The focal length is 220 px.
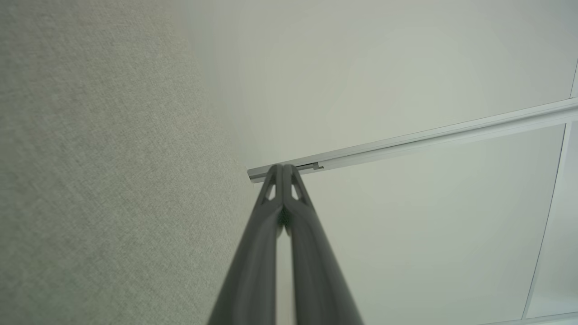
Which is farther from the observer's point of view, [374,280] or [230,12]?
[374,280]

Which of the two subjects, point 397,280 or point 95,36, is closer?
point 95,36

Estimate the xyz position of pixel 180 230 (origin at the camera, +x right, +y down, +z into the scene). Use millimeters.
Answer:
(-110, 76, 220)

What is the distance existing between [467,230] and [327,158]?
61.4 centimetres

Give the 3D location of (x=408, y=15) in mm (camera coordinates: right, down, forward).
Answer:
(303, -359, 562)

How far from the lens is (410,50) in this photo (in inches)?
23.49

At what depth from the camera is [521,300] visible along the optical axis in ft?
2.975

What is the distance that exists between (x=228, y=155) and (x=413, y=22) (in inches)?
22.84

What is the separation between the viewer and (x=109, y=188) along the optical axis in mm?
162

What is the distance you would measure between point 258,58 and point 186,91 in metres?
0.391

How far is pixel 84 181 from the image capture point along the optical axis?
146mm

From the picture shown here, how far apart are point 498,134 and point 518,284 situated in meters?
0.745

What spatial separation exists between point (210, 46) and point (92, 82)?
0.532 metres

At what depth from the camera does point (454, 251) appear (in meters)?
0.871

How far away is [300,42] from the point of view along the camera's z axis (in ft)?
2.007

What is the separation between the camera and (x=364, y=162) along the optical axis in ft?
2.462

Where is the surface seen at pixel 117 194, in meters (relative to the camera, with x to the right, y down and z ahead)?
(-0.133, 0.030, 0.167)

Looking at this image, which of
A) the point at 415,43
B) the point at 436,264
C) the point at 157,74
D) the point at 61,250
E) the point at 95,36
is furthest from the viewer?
the point at 436,264

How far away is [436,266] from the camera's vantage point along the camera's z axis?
91.6cm

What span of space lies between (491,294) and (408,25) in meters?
1.184

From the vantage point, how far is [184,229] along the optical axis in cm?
22.6

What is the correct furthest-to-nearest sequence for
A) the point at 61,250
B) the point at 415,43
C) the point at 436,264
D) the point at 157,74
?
the point at 436,264 > the point at 415,43 > the point at 157,74 > the point at 61,250

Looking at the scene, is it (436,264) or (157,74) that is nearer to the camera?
(157,74)
